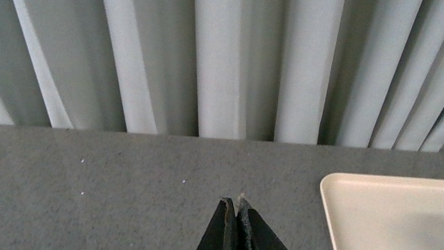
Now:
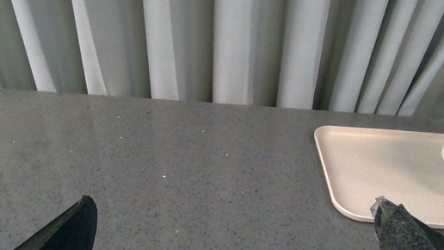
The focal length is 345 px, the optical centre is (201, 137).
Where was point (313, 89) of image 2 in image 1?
[318, 121]
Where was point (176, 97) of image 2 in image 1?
[155, 132]
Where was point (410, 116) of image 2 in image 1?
[437, 152]
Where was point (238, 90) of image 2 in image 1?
[228, 123]
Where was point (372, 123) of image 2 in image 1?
[390, 164]
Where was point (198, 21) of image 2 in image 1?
[176, 42]
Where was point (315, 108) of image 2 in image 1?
[320, 143]
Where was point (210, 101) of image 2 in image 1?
[196, 134]
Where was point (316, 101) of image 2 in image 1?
[321, 132]
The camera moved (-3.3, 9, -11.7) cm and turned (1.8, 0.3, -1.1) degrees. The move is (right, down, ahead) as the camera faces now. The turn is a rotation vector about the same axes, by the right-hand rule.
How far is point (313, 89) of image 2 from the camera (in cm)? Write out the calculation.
In image 1: (318, 121)
Lens distortion: small
With the camera's turn undone = (318, 121) rotated by (-1.8, -0.3, 1.1) degrees = (316, 134)
Disparity in y = 134 - 89 = 45 px
Pixels from centre = 134 - 137 = -3 px
Depth = (focal length * move down - pixels from centre * move ahead) / disparity = (345 * 9 - (-3) * (-11.7)) / 45 = (3105 - 35.1) / 45 = 3069.9 / 45 = 68.2 cm
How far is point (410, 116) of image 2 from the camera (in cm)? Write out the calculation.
In image 1: (437, 152)
Lens distortion: small
With the camera's turn undone = (437, 152) rotated by (-1.8, -0.3, 1.1) degrees = (434, 167)
Disparity in y = 167 - 116 = 51 px
Pixels from centre = 167 - 137 = 30 px
Depth = (focal length * move down - pixels from centre * move ahead) / disparity = (345 * 9 - 30 * (-11.7)) / 51 = (3105 - (-351)) / 51 = 3456 / 51 = 67.8 cm
